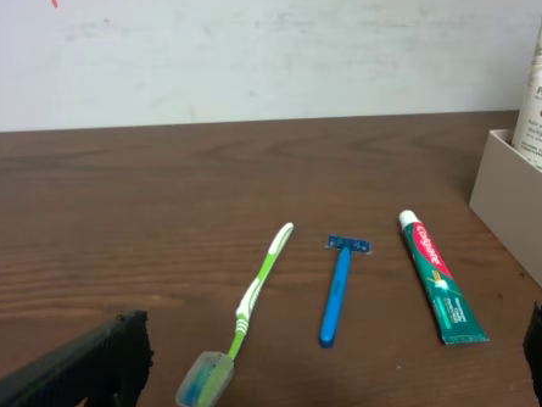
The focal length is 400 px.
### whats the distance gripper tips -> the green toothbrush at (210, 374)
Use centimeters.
18.8 cm.

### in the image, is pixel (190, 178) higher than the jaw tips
Yes.

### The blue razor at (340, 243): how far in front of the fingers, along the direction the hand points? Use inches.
9.3 in.

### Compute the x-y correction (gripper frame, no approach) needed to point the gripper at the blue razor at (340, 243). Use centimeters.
Right: 0.9 cm, down: 13.4 cm.

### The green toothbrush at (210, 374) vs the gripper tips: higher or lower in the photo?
Lower.

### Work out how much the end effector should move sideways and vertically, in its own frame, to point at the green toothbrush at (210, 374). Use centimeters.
Left: 7.5 cm, down: 14.1 cm.

